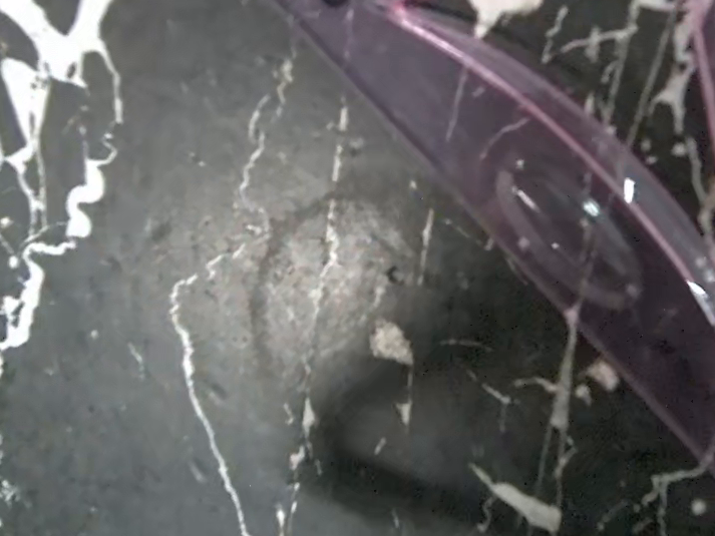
camera distance: the point at <96, 463> less than the point at <29, 100>? (yes/no)
no

What is the direct line distance between the point at <504, 10> and the point at <29, 100>? Answer in meters.
~0.082m

Please tell me the depth of the point at <287, 94> as seen from the camera. Answer in meters.
Maybe 0.102m.

depth from camera for the point at <80, 293>
Answer in meters.
That's 0.129m.

Work out how far the point at <634, 165> is from the camera's viewpoint. Answer in meters.
About 0.087m from the camera.

Estimate the real-world distance between the point at <634, 165> and the point at <96, 463>. Answer in meters.
0.113m

Give me the range from the camera to the point at <504, 10>. Answer in meters.
0.086m.

How far back from the lens is the point at <119, 517>? Answer in meters.
Maybe 0.144m.

